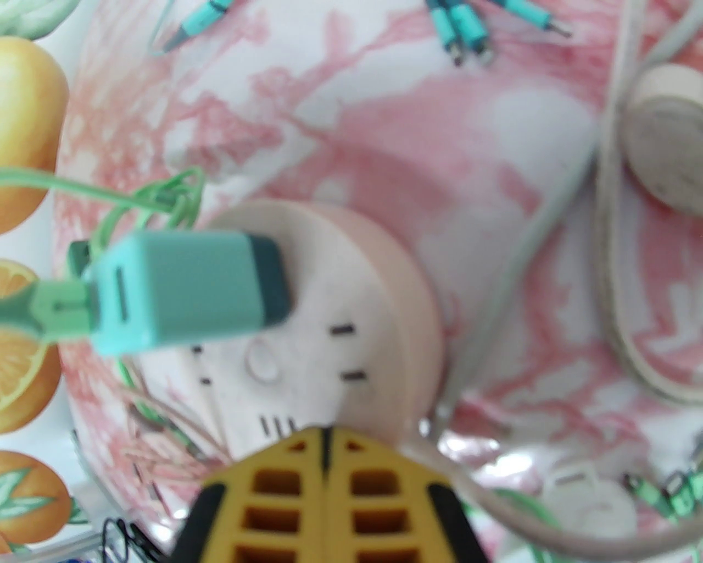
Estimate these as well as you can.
Question: ok so pixel (275, 218) and the teal plug located at (192, 286), which one is further away from the camera in this shot
Tell me briefly.
Answer: Looks like pixel (275, 218).

Question: ok so pixel (183, 68) and pixel (490, 153), which one is further away from the camera in this shot
Tell me briefly.
Answer: Looks like pixel (183, 68).

Question: ok so the round pinkish socket located at (340, 308) and pixel (84, 221), which one is further away from the camera in this shot
Tell me briefly.
Answer: Looks like pixel (84, 221).

Question: Along the viewing direction, how far away is pixel (328, 436)? Tell me briefly.
Answer: The camera is 8.1 centimeters from pixel (328, 436).

Question: From this vantage point, how far off is pixel (581, 260)? Tell me briefly.
Answer: The depth is 8.2 centimeters.

Question: Please report the distance between the lens and pixel (522, 409). Tell me briefly.
Answer: That's 9.4 centimeters.

Question: What is the true 3D distance from the round pinkish socket located at (340, 308) to the teal plug located at (192, 286)? Tell me briefly.
Answer: About 3.6 centimeters apart.

